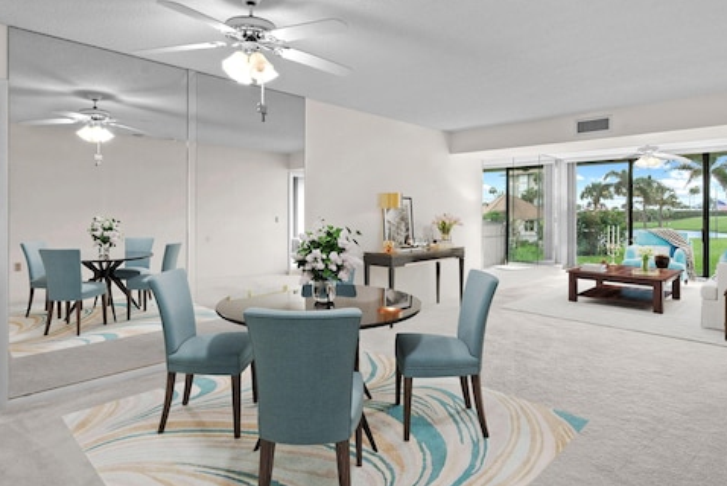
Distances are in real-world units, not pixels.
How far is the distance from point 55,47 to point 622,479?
4.40 meters

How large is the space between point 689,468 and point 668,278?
4415 mm

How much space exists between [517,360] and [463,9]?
2.86 metres

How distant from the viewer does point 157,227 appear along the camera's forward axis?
3878 mm

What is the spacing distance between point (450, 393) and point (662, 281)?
416cm

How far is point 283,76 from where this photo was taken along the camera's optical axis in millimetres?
4375

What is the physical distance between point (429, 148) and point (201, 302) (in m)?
4.27

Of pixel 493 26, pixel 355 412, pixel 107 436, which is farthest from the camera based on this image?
pixel 493 26

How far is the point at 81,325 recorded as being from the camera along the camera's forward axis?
3.51m

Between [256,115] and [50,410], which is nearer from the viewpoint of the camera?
[50,410]

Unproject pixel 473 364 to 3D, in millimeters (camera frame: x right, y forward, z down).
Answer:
(621, 2662, 688)

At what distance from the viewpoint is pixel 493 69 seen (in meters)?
4.11

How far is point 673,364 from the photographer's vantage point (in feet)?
13.1

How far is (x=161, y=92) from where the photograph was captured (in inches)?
152

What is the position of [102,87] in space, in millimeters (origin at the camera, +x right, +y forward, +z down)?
(-2038, 3473, -1212)

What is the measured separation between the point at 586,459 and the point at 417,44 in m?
2.93

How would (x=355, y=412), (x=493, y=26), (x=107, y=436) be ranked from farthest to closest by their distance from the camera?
1. (x=493, y=26)
2. (x=107, y=436)
3. (x=355, y=412)

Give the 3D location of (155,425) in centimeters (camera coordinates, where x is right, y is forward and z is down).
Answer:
(-127, 278, 110)

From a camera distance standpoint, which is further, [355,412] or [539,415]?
[539,415]

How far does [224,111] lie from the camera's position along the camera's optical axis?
4.29m

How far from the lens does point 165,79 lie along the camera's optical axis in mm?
3879

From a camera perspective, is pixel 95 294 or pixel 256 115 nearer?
pixel 95 294

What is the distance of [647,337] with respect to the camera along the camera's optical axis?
4878mm
